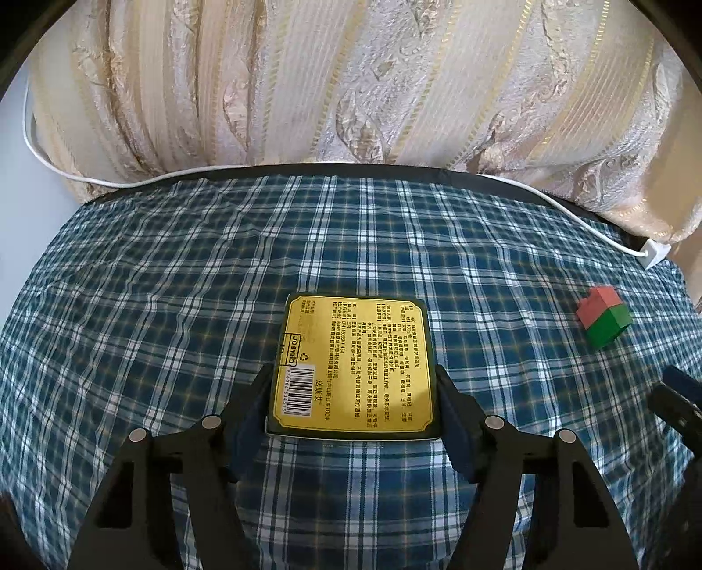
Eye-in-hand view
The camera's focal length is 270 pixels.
The physical width of the yellow box comes out to six centimetres.
The camera depth at the yellow box is ten centimetres.
The camera sees the plaid cloth at a depth of sixteen centimetres.
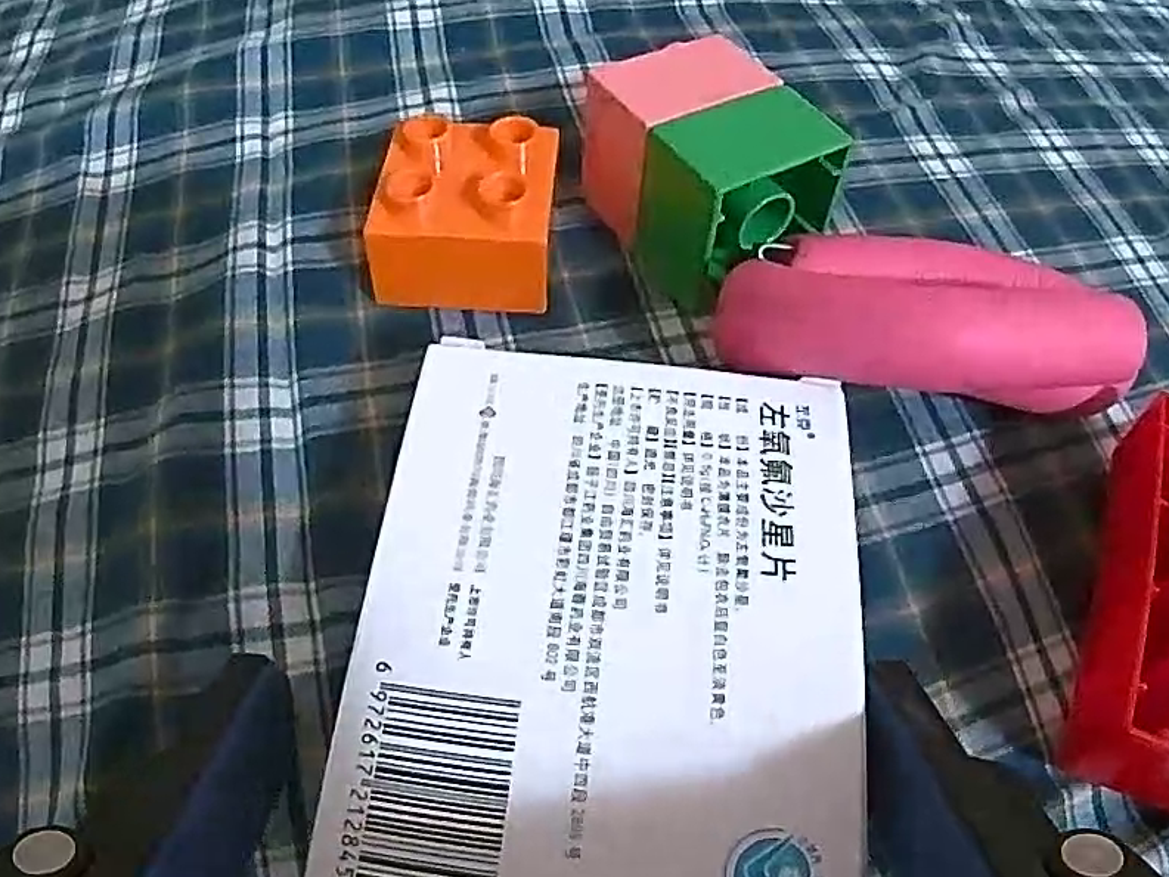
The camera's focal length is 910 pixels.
The physical width of the orange plastic building block at <465, 216> comes out to three centimetres.
The camera depth at the orange plastic building block at <465, 216> is fifteen centimetres.
The camera sees the blue-and-white plaid cloth at a depth of seventeen centimetres.
